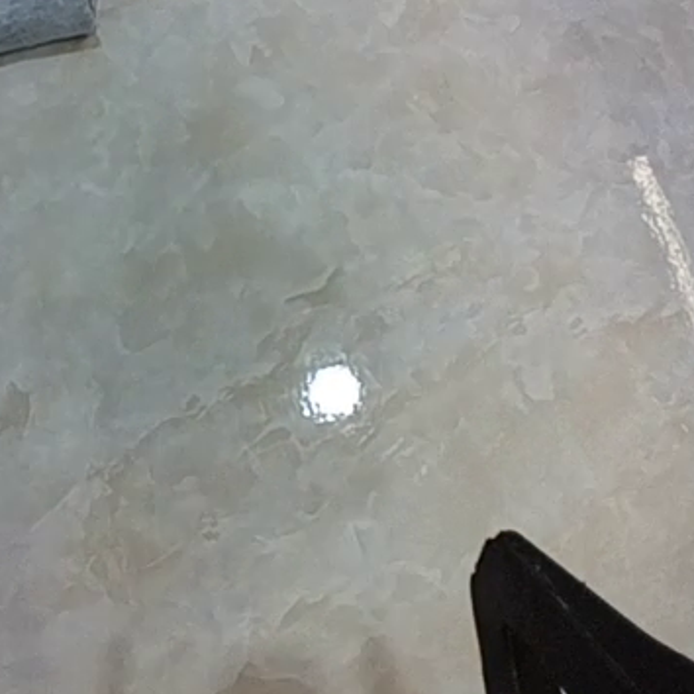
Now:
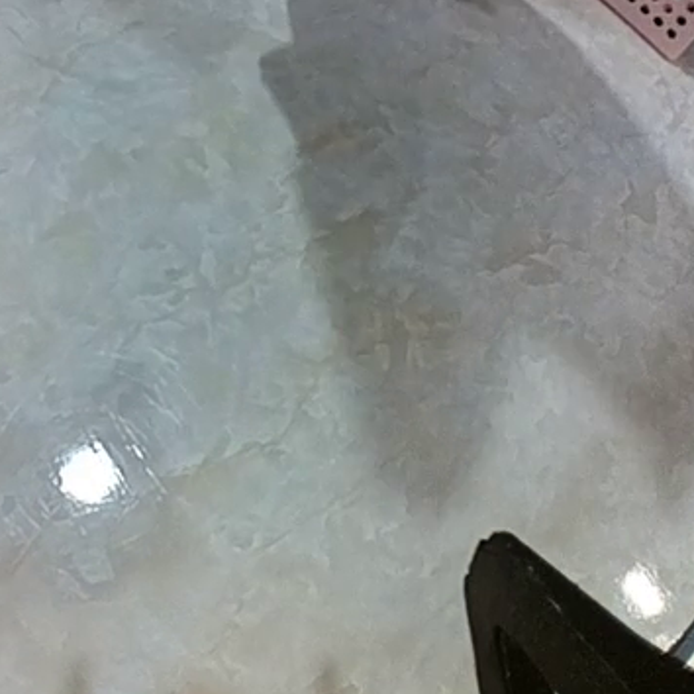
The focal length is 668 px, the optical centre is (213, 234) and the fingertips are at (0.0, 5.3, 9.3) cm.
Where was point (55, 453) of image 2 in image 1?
[523, 274]
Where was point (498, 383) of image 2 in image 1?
out of view
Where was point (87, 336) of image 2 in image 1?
[561, 179]
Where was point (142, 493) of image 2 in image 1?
[590, 328]
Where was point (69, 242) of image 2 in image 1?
[551, 97]
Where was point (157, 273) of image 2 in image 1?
[623, 144]
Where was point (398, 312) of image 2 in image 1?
out of view
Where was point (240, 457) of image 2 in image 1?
[671, 320]
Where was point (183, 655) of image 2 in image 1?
[591, 488]
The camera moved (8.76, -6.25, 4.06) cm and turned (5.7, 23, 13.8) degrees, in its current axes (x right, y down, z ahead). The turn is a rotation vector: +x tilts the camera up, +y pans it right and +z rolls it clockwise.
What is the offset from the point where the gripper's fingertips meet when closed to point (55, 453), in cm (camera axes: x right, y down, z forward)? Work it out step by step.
Match in image 1: (523, 274)
Lens distortion: too large to triangulate
Estimated depth ≈ 25.5 cm
Right of the camera ≈ -6.4 cm
Down from the camera ≈ 8.9 cm
From the fingertips = (right, down, depth) - fingertips = (-6.4, 8.9, 25.5) - (0.0, 5.3, 9.3) = (-6.4, 3.6, 16.2) cm
Would closing now pinch that exact spot? no
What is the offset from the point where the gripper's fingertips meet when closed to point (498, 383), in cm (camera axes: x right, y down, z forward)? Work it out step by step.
Match in image 1: out of view, so can't triangulate
Estimated depth ≈ 29.2 cm
Right of the camera ≈ 13.6 cm
Down from the camera ≈ 7.1 cm
From the fingertips = (right, down, depth) - fingertips = (13.6, 7.1, 29.2) - (0.0, 5.3, 9.3) = (13.6, 1.8, 19.9) cm
Would closing now pinch that exact spot? no
